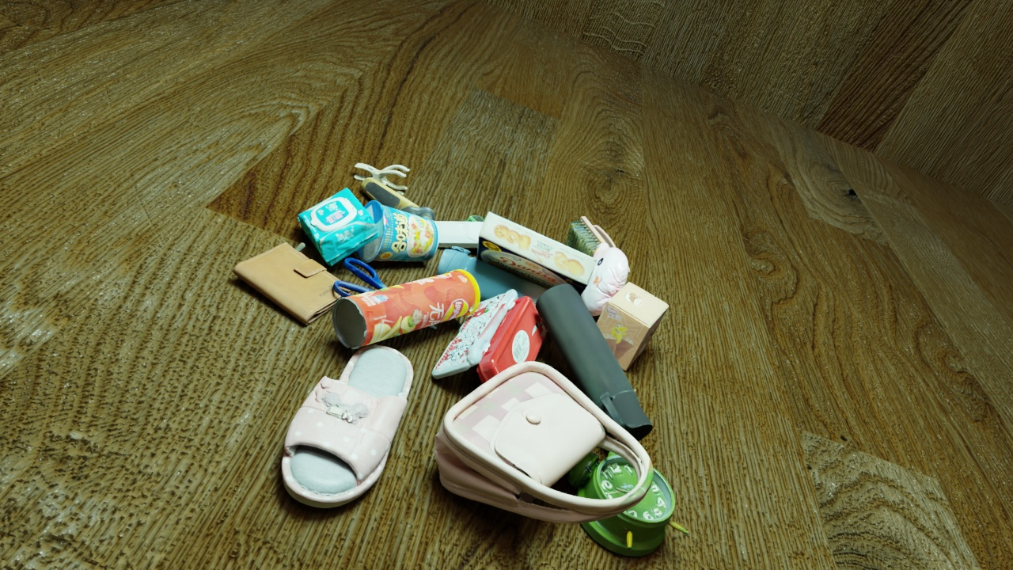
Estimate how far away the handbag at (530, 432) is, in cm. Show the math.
Edge pixels: (433, 451), (647, 451)
True size across the line of sight ≈ 24.5 cm
Size in the image = 647 − 433 = 214 px
Focal length ≈ 730 px
Depth = focal length × true size / size in the image = 730 × 24.5 / 214 = 83.6 cm
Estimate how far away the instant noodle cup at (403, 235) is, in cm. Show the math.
Edge pixels: (358, 250), (436, 249)
True size across the line of sight ≈ 12.5 cm
Size in the image = √((436 − 358)² + (250 − 249)²) = 78 px
Depth = focal length × true size / size in the image = 730 × 12.5 / 78 = 117.0 cm
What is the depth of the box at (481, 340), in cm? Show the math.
Edge pixels: (431, 373), (543, 327)
True size across the line of sight ≈ 17.5 cm
Size in the image = √((543 − 431)² + (373 − 327)²) = 121 px
Depth = focal length × true size / size in the image = 730 × 17.5 / 121 = 105.6 cm
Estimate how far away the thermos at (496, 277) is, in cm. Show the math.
Edge pixels: (442, 251), (537, 298)
True size across the line of sight ≈ 16.8 cm
Size in the image = √((537 − 442)² + (298 − 251)²) = 106 px
Depth = focal length × true size / size in the image = 730 × 16.8 / 106 = 115.7 cm
